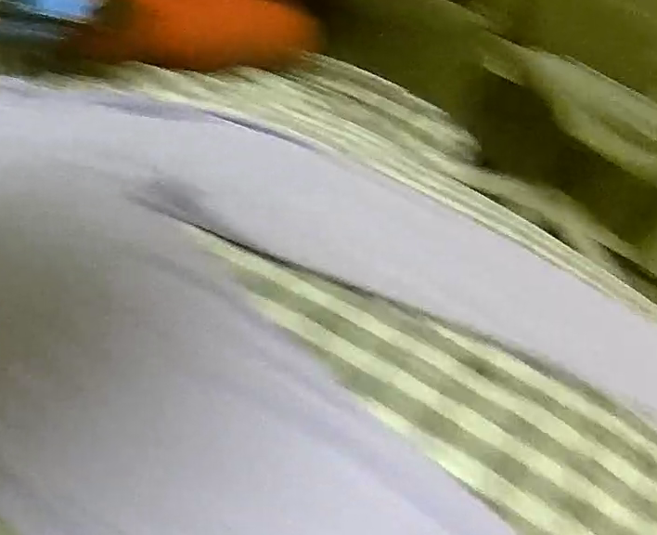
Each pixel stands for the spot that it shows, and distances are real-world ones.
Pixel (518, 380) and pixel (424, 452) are 9.2 cm apart.
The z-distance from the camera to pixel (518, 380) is 33.6 cm.
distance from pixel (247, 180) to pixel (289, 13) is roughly 39.4 cm
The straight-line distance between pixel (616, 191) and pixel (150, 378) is 183.7 cm.
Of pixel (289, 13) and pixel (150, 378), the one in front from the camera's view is pixel (150, 378).
